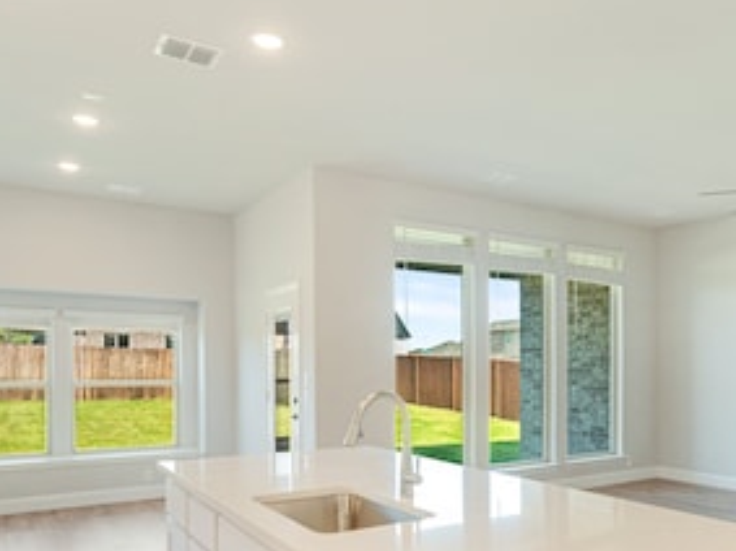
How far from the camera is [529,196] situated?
660 centimetres

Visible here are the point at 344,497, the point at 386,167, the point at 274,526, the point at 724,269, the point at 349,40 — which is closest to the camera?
the point at 274,526

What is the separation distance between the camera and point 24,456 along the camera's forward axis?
7050mm

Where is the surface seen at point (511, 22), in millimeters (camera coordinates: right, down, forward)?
(692, -1157, 3339)

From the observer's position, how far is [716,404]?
6832mm

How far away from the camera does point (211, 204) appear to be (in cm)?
733

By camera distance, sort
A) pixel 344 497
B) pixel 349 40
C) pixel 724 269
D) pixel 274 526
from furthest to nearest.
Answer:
pixel 724 269 → pixel 349 40 → pixel 344 497 → pixel 274 526

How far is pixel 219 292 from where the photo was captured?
301 inches

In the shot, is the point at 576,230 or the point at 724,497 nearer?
the point at 724,497

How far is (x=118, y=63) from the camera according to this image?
415 centimetres

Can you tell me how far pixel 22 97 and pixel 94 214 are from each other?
2624 millimetres

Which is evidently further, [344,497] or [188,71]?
[188,71]

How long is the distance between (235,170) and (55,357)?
2757 mm

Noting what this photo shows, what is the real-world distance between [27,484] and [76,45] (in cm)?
457

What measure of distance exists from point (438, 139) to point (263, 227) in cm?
238

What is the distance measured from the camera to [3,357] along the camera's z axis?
7.16 metres

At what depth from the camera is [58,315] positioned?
23.9 feet

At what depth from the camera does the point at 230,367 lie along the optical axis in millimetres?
7631

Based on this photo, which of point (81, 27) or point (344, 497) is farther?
point (81, 27)

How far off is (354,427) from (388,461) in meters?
0.59

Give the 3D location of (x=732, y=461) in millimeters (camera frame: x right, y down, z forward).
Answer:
(3820, 1941, 6598)

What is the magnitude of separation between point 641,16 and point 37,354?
626 cm

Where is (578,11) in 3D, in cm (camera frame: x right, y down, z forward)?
(97, -117, 319)
